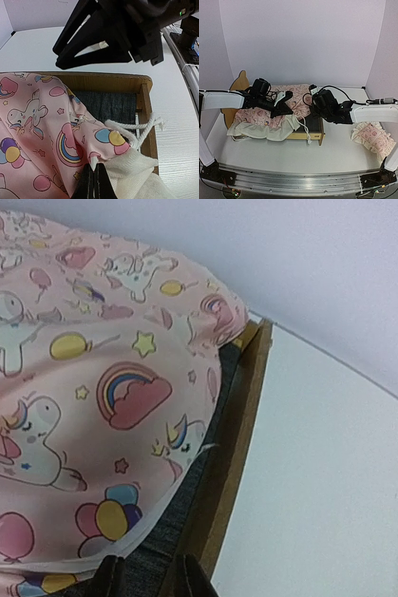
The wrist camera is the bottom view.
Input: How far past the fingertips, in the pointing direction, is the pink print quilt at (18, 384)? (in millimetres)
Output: 65 millimetres
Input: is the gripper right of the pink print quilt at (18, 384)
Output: yes
